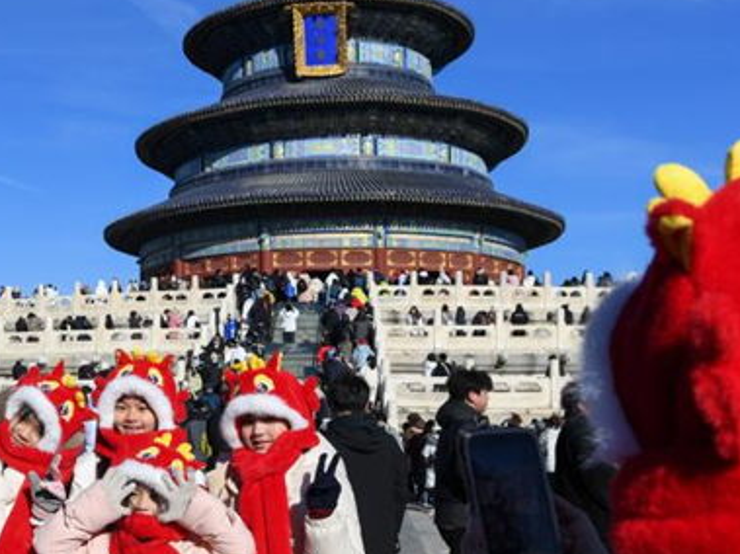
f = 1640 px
Prompt: How far away from the viewer does the furry red hat with horns at (266, 396) sit? Use feet. No need to be exact. Answer in JSON.
Response: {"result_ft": 14}

Prompt: What's the range from the camera to the spot at (629, 519)? Use feet. No need to be exact. Answer in JSON.
Response: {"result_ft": 7}

Prompt: Estimate the distance from the camera to the spot at (508, 445). Use feet. No need to be exact. Answer in JSON.
Response: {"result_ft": 9}

Prompt: Let me know the depth of the spot at (713, 515). Use feet. No need to be exact. Answer in JSON.
Response: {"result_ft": 7}

Prompt: how about the spot at (131, 391), is it farther than 20 ft from the camera
Answer in JSON.
Response: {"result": false}

